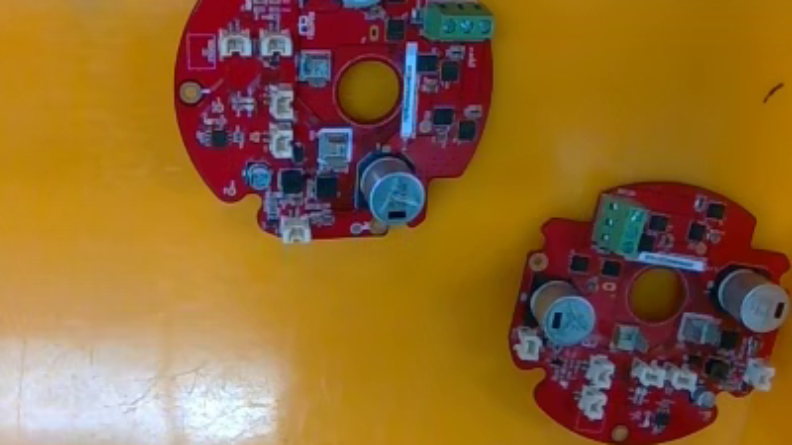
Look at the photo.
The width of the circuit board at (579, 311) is 8.6 centimetres.
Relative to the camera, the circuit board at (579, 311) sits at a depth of 23.3 centimetres.
